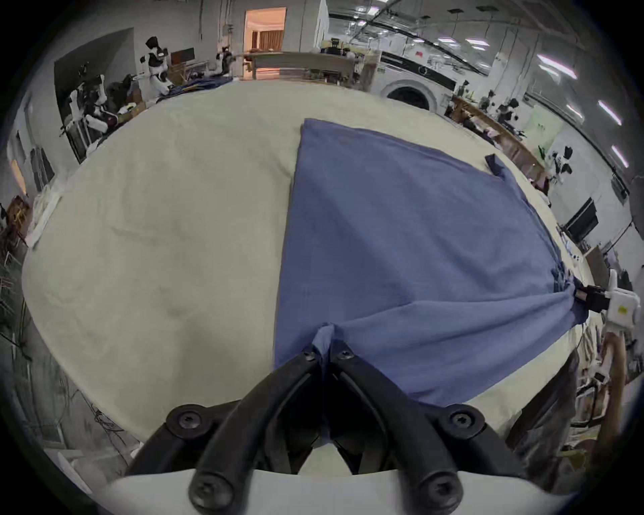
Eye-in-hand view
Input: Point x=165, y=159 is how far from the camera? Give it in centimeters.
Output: Approximately 19.0 cm.
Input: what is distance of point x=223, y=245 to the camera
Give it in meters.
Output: That's 0.142 m.
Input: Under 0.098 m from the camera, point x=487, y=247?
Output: no
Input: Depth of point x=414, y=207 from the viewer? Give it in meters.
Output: 0.201 m or so.
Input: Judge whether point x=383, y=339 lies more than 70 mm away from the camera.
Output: yes
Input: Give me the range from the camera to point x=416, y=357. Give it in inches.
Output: Close to 4.7 in.
